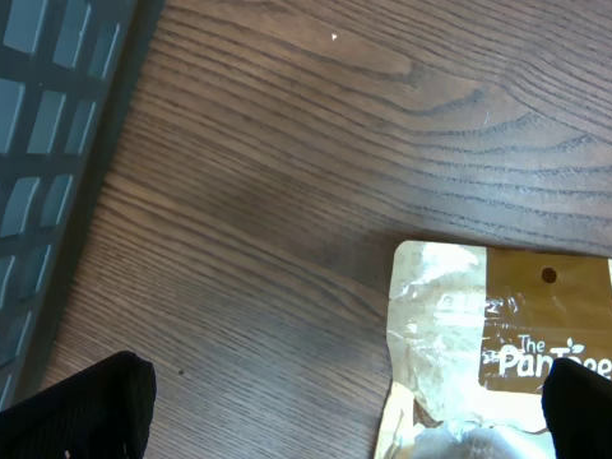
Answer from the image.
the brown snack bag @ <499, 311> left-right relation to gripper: Right.
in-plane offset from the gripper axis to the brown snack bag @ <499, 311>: Right by 0.072 meters and down by 0.044 meters.
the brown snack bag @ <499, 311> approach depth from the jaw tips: 0.082 meters.
